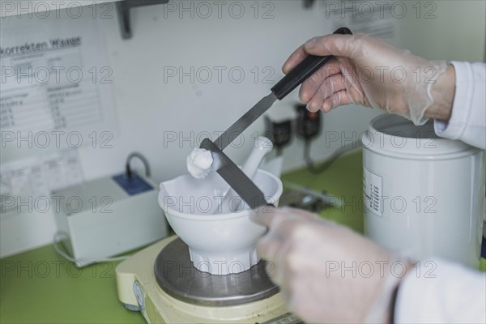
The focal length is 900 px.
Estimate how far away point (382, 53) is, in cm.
104.7
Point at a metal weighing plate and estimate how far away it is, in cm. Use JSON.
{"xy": [207, 283], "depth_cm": 104.1}
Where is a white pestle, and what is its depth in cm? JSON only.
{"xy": [249, 172], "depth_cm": 108.4}
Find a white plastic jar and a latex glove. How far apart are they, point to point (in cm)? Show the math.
White plastic jar: at (422, 192), depth ≈ 104.1 cm
Latex glove: at (375, 78), depth ≈ 108.2 cm
Difference across the image ≈ 14.4 cm
Depth difference = 108.2 - 104.1 = 4.1 cm
Total distance = √(difference across the image² + depth difference²) = √(14.4² + 4.1²) = 15.0 cm
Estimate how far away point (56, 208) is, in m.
1.26
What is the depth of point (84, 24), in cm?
120.2
